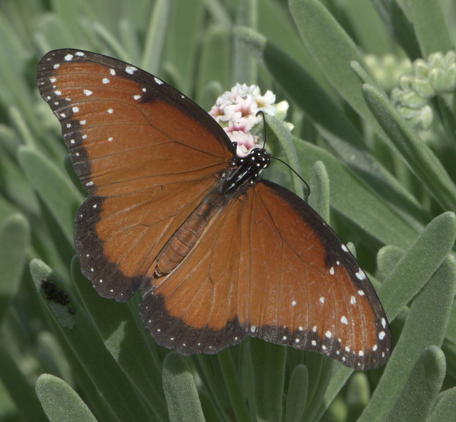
**Report the longest visible dimension of the butterfly at pixel column 200, row 224. Give it in inches. No need to be exact. Reply in plain English.**
That's around 3 in.

